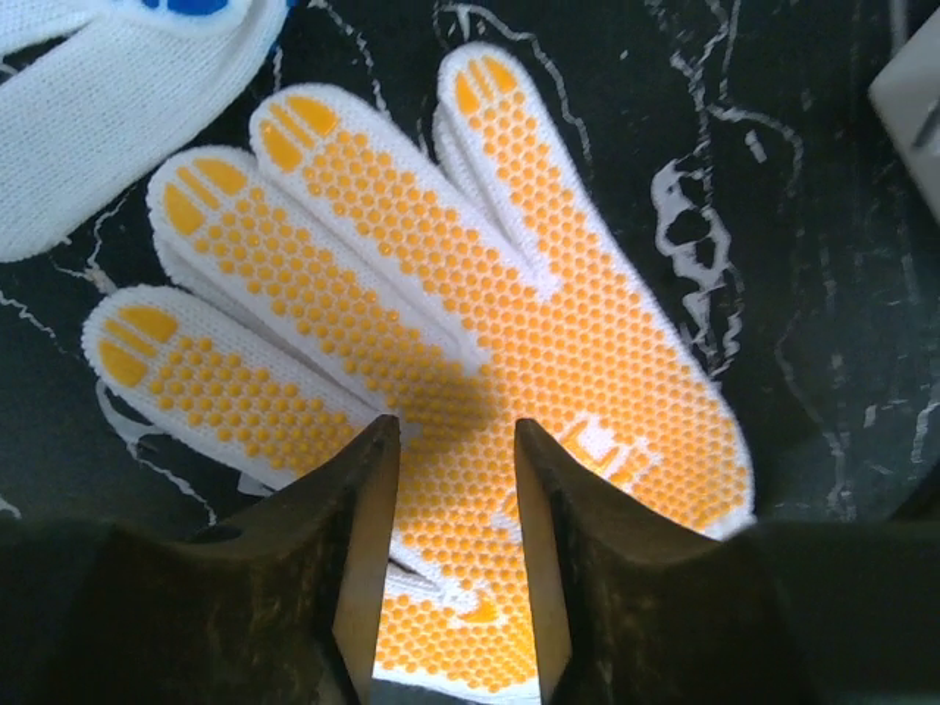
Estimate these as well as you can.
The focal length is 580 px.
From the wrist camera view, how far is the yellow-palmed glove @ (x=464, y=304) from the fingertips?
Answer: ~3.3 cm.
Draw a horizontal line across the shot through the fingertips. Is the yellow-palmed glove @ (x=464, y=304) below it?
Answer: No.
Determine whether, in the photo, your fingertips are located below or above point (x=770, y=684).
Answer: Above.
